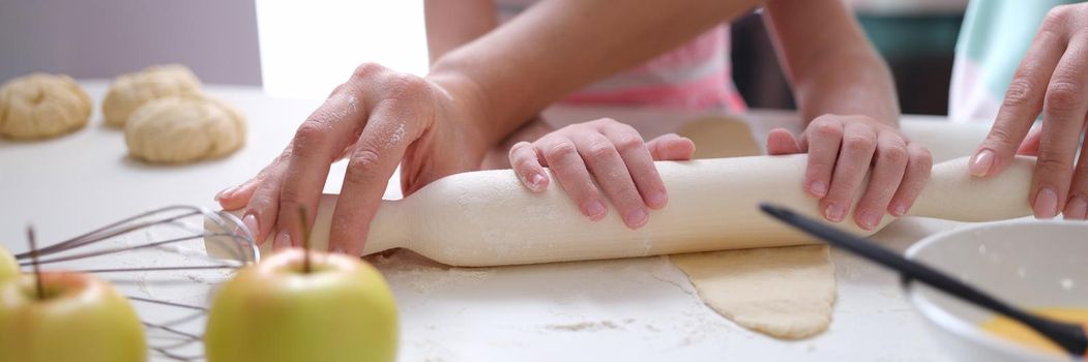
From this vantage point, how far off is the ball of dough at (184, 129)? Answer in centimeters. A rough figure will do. 93 centimeters
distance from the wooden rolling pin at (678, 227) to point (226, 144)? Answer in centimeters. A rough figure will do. 36 centimeters
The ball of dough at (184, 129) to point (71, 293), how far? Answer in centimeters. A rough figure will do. 37 centimeters
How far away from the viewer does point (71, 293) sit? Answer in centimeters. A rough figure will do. 57 centimeters
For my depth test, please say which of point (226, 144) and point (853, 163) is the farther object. point (226, 144)
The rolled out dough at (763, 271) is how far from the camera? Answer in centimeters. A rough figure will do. 72 centimeters
